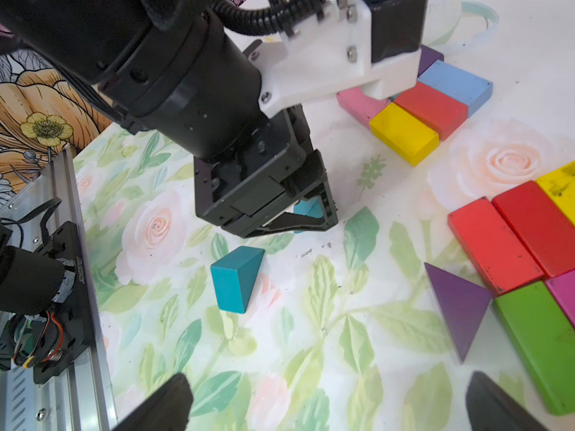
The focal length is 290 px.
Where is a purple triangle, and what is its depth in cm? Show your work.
Position in the image: (464, 299)
Edges: (442, 313), (491, 295)
Apparent span = √((491 − 442)² + (313 − 295)²) = 52 px
Actual span ≈ 2.9 cm
Depth = focal length × actual span / apparent span = 290 × 2.9 / 52 = 16.2 cm
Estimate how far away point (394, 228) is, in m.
0.234
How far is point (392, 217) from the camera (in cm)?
23.9
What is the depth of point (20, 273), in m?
0.295
